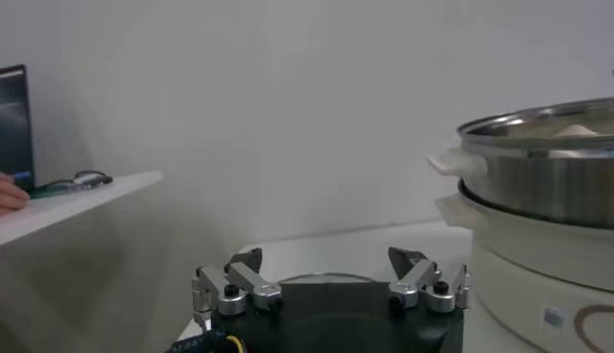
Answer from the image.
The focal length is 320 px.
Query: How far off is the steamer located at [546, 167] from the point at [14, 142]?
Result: 87.5 centimeters
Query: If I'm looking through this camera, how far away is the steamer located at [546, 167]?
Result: 25.9 centimeters
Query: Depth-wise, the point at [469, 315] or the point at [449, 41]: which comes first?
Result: the point at [469, 315]
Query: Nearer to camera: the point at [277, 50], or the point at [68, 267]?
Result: the point at [277, 50]
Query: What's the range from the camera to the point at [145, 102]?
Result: 67.5 centimeters
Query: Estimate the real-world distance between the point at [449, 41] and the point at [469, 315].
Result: 48.6 centimeters
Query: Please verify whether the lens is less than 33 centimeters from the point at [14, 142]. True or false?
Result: false
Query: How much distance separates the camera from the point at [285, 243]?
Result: 69.6 centimeters
